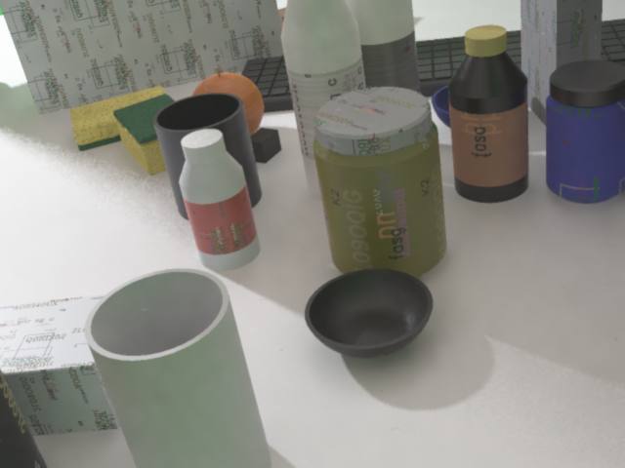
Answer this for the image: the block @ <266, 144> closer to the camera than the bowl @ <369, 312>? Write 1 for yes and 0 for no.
0

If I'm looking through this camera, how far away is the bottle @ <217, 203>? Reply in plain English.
Close to 58.6 cm.

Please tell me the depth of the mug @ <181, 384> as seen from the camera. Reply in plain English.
Approximately 37.2 cm.

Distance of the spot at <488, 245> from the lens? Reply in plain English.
59.3 cm, roughly.

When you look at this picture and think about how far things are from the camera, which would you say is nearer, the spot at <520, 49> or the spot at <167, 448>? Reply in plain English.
Pretty sure it's the spot at <167, 448>.

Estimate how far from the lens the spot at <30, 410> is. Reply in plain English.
It's roughly 48.5 cm from the lens.

